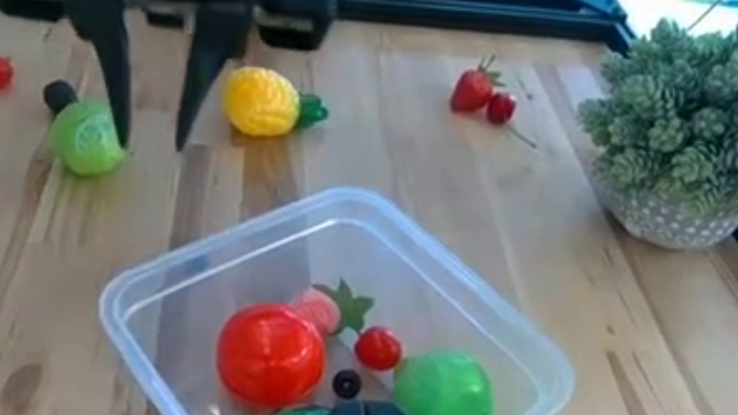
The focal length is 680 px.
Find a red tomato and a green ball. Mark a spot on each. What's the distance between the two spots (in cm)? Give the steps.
Red tomato: at (273, 350), depth ≈ 33.0 cm
Green ball: at (441, 392), depth ≈ 30.6 cm
Offset across the image ≈ 7.9 cm
Depth offset = 33.0 - 30.6 = 2.4 cm
Total distance = sqrt(offset across the image^2 + depth offset^2) = sqrt(7.9^2 + 2.4^2) = 8.3 cm
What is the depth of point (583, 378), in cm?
40.5
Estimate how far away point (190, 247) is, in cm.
42.0
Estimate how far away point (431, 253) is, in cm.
44.2
